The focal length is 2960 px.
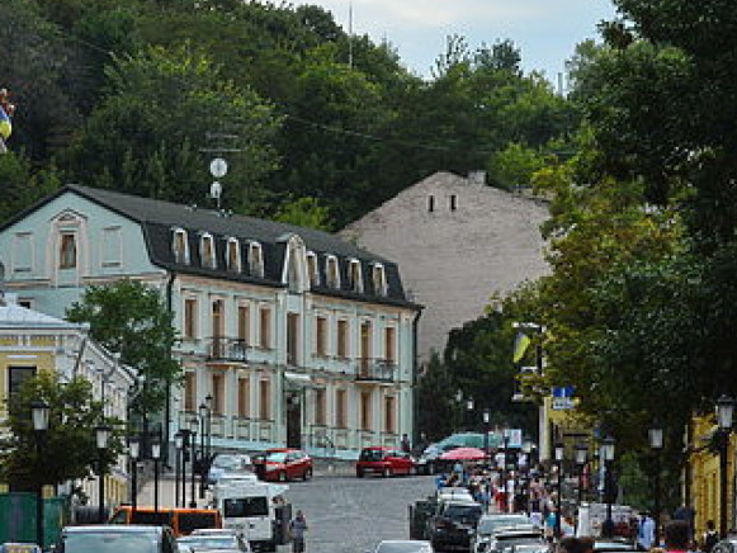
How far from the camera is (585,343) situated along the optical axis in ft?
215

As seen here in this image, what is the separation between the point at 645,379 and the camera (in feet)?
180

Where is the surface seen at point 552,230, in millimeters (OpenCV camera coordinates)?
(4810, -1210, 77319)

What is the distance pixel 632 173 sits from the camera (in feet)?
175

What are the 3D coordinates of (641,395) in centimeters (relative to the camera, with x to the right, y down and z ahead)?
(514, 223, 5579)

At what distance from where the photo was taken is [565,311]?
2921 inches

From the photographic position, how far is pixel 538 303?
7576cm

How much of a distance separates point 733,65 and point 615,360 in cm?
617

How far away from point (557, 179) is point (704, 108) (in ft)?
83.3

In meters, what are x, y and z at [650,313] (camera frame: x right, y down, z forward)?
(5.19, 0.69, 54.55)

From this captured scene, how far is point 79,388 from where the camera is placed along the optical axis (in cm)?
7914

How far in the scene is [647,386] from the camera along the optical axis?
180 ft

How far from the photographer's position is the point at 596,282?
6735 centimetres

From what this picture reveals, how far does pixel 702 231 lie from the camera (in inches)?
2128
